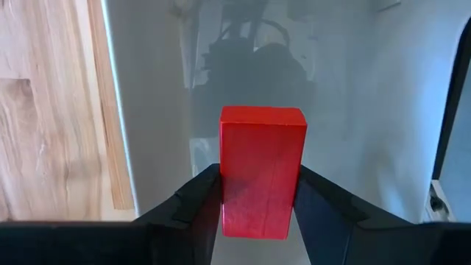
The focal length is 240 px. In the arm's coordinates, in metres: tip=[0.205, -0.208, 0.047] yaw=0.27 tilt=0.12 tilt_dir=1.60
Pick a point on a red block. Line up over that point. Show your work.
Red block: pixel (263, 165)
Spot straight below the gripper: (259, 176)
Offset right in the picture ≈ 0.000 m
Offset up in the picture ≈ 0.011 m
Picture right, in the arm's axes = (cos(yaw), sin(yaw)) = (cos(0.27), sin(0.27)) = (0.964, 0.267)
Picture up, in the arm's axes = (-sin(yaw), cos(yaw)) = (-0.267, 0.964)
Move = offset right × picture right + offset up × picture up = 0.000 × (0.964, 0.267) + 0.011 × (-0.267, 0.964) = (-0.003, 0.011) m
New position = tip + move = (0.205, -0.208) + (-0.003, 0.011) = (0.202, -0.197) m
Length of the move = √((-0.003)² + 0.011²) = 0.011 m
Already lined up (within 0.02 m)? 0.011 < 0.02, so yes
